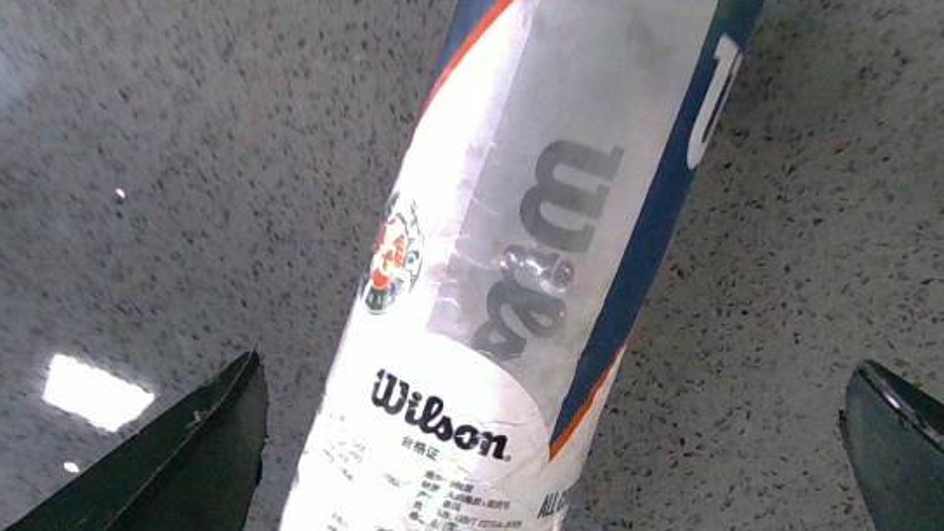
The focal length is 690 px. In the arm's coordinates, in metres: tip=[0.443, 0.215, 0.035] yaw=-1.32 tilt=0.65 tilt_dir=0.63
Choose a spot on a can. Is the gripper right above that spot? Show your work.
Can: pixel (611, 2)
Spot straight below the gripper: (587, 339)
Gap right in the image: about 0.006 m
Gap up in the image: about 0.071 m
Image right, in the arm's axes = (cos(yaw), sin(yaw)) = (cos(-1.32), sin(-1.32)) = (0.248, -0.969)
Image up, in the arm's axes = (-sin(yaw), cos(yaw)) = (0.969, 0.248)
Move = gap right * image right + gap up * image up = 0.006 * (0.248, -0.969) + 0.071 * (0.969, 0.248) = (0.070, 0.012) m
New position = tip + move = (0.443, 0.215) + (0.070, 0.012) = (0.513, 0.227) m
Length of the move = sqrt(0.070^2 + 0.012^2) = 0.071 m
Lined up (within 0.02 m)? 0.071 >= 0.02, so no
